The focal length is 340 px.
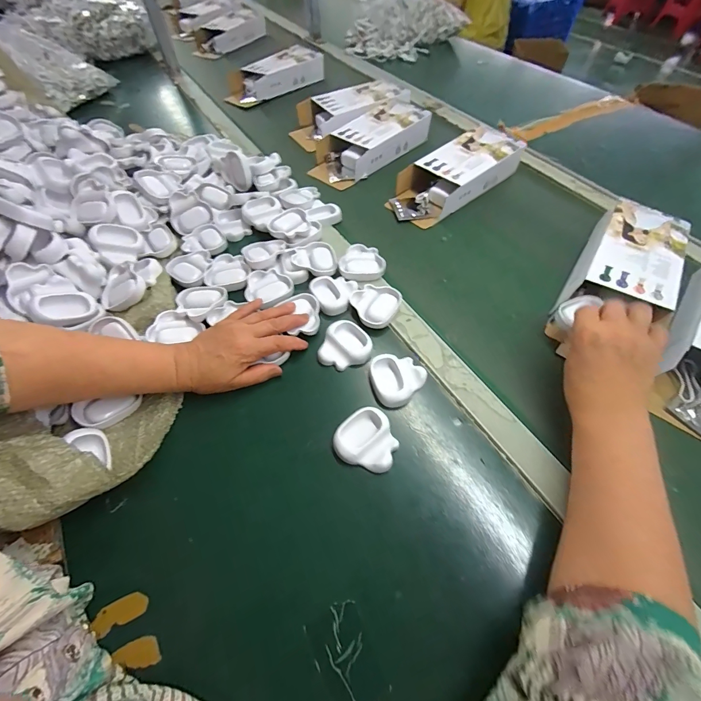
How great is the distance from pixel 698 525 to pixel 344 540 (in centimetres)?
33.1

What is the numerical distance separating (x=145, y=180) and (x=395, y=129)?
43.2cm

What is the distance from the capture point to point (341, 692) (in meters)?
0.260

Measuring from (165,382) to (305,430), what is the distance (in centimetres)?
15.5

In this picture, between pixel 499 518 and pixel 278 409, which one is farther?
pixel 278 409

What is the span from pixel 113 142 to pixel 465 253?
571 mm

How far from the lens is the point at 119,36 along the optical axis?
892mm

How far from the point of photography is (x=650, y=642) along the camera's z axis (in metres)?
0.204

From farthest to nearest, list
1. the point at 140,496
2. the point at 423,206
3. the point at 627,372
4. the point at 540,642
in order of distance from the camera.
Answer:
the point at 423,206 > the point at 140,496 > the point at 627,372 > the point at 540,642

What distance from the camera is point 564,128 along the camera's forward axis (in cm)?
69.1

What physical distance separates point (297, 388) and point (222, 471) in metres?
0.117

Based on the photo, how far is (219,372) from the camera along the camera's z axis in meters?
0.375

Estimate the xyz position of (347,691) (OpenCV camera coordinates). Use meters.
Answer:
(-0.002, 0.256, 0.261)

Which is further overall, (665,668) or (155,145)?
(155,145)

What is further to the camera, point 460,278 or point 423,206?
point 423,206

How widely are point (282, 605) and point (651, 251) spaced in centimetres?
57.1

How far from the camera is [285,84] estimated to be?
0.819m

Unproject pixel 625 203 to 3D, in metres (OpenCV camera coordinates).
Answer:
(0.377, -0.202, 0.468)

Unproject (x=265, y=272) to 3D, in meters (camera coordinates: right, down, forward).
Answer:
(-0.120, -0.111, 0.490)

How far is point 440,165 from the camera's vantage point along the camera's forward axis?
0.556 meters

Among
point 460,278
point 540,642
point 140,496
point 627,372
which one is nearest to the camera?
point 540,642

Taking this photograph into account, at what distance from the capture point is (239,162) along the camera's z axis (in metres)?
0.585

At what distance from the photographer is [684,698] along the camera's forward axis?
0.191 m
